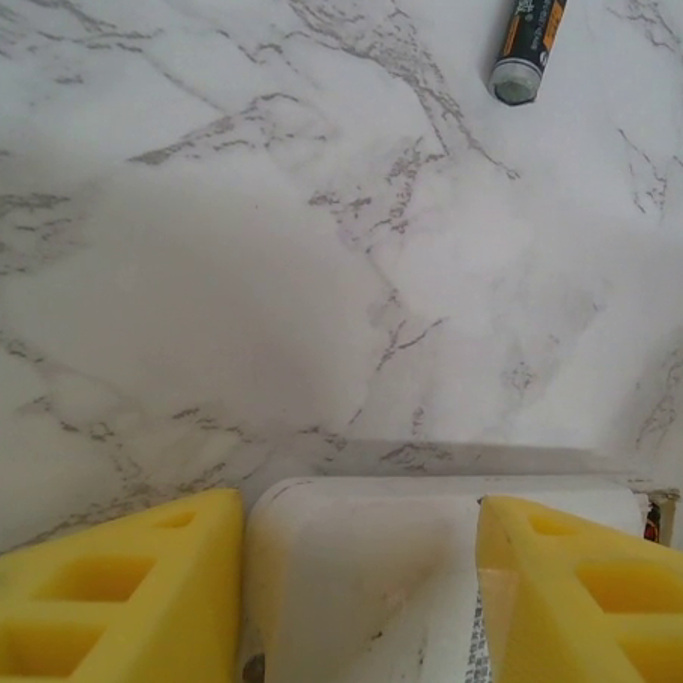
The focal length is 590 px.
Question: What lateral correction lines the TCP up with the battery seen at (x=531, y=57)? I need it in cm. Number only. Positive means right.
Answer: 3.1

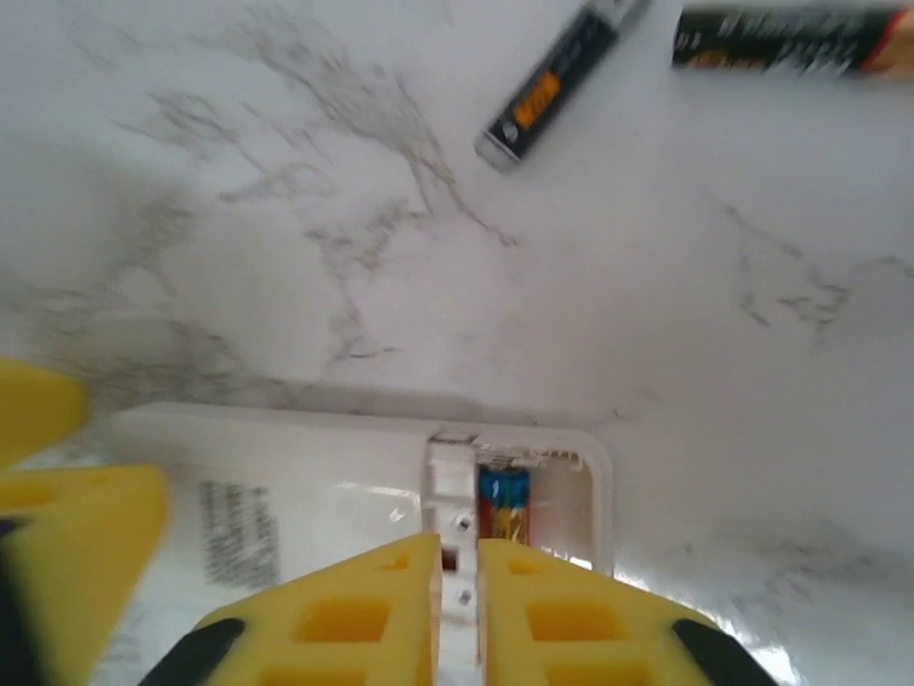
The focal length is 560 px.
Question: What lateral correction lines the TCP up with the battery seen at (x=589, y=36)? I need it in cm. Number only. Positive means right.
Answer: 2.4

